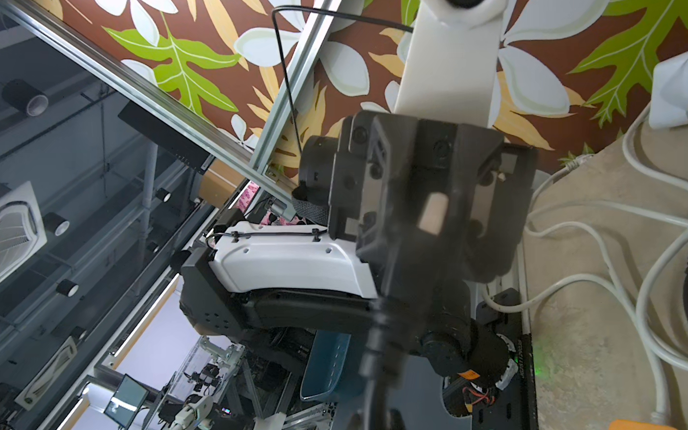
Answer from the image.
<question>Let me know the depth of pixel 216,293. [mm] Just the number.</question>
<answer>362</answer>
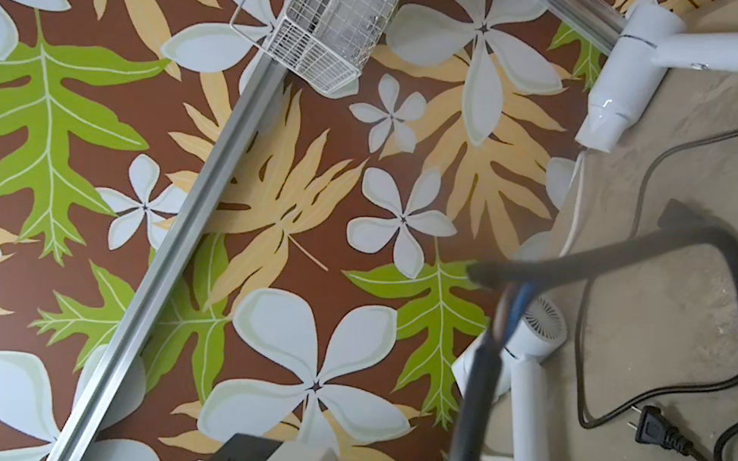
<question>Let me know the depth of pixel 248,296. [mm] Just the number.</question>
<answer>654</answer>
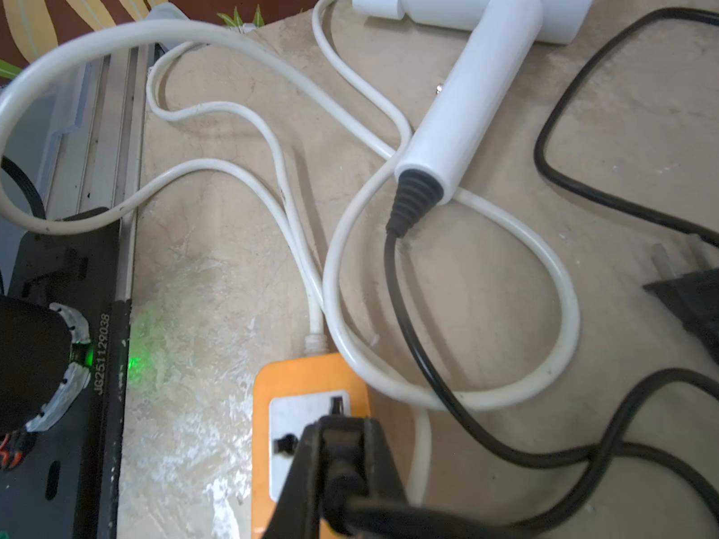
<question>Let me know the depth of pixel 40,258. [mm] Just the number.</question>
<answer>177</answer>
